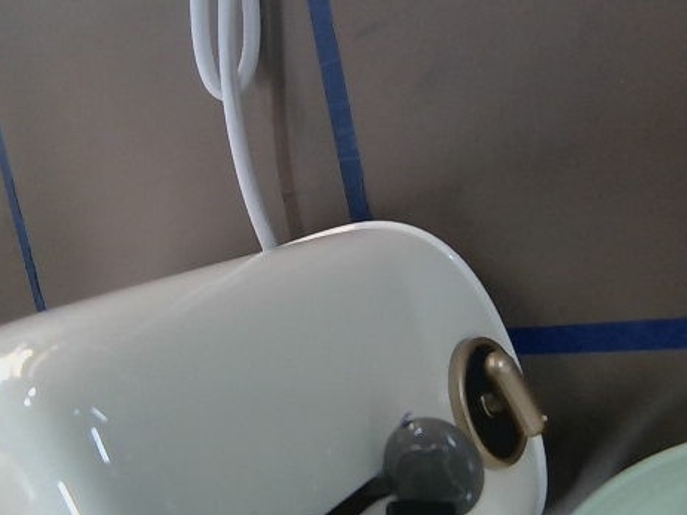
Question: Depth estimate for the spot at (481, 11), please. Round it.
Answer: From the viewpoint of this photo, the spot at (481, 11) is 9 in away.

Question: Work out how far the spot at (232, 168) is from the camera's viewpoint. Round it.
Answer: The depth of the spot at (232, 168) is 12 in.

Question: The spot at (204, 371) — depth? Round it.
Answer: The camera is separated from the spot at (204, 371) by 6 in.

